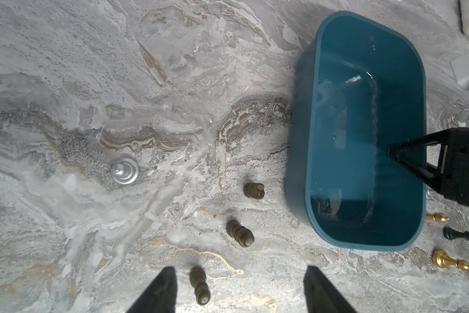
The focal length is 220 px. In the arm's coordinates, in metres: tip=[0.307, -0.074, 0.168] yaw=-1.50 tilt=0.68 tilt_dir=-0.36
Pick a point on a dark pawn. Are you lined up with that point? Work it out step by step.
Dark pawn: at (199, 283)
Where the gripper would land if lowered straight down: (197, 223)
Offset right in the picture ≈ 0.000 m
Offset up in the picture ≈ -0.047 m
Picture right, in the arm's axes = (cos(yaw), sin(yaw)) = (cos(-1.50), sin(-1.50)) = (0.071, -0.997)
Picture up, in the arm's axes = (-sin(yaw), cos(yaw)) = (0.997, 0.071)
Move = offset right × picture right + offset up × picture up = 0.000 × (0.071, -0.997) + (-0.047) × (0.997, 0.071) = (-0.047, -0.003) m
Target = tip + move = (0.307, -0.074) + (-0.047, -0.003) = (0.260, -0.077) m
Length of the move = √((-0.047)² + (-0.003)²) = 0.047 m
Lined up (within 0.02 m)? 0.047 ≥ 0.02, so no
